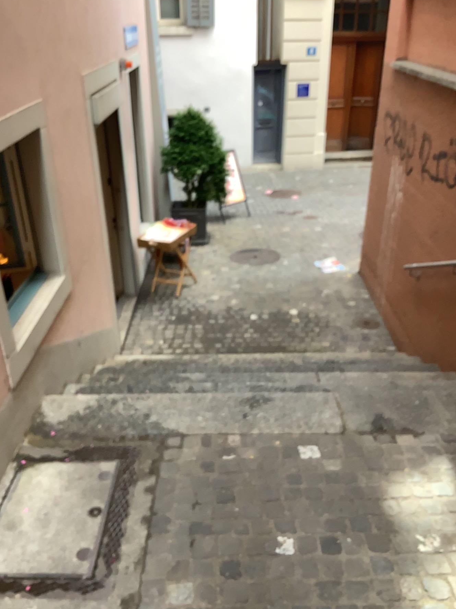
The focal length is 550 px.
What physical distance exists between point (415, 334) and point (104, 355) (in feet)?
8.60

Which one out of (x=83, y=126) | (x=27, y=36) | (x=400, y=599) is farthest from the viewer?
(x=83, y=126)

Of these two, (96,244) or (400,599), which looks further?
(96,244)

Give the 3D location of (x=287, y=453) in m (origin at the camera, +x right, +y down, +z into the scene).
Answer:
(0.30, 0.77, 2.86)

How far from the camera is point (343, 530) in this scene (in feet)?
7.83

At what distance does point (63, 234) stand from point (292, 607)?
118 inches

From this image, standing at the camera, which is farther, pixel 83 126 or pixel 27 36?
pixel 83 126

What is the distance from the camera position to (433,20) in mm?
4432

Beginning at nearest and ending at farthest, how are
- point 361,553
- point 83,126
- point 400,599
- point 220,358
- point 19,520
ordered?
point 400,599 < point 361,553 < point 19,520 < point 83,126 < point 220,358

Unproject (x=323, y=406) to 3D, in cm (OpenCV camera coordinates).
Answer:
(55, 60, 323)

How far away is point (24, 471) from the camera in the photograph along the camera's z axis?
8.95ft

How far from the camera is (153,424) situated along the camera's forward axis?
309 cm

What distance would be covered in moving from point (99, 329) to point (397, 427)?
8.42ft

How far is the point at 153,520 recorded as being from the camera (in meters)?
2.46

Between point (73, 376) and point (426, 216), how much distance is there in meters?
2.99

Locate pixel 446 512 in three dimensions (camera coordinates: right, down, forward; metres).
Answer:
(0.98, 0.93, 2.47)

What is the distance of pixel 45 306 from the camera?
338cm

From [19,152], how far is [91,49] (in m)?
1.73

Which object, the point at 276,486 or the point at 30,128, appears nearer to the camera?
the point at 276,486

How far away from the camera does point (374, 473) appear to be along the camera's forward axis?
270 cm

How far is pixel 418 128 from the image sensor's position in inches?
178

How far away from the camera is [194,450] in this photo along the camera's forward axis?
288 cm

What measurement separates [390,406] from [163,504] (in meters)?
1.45
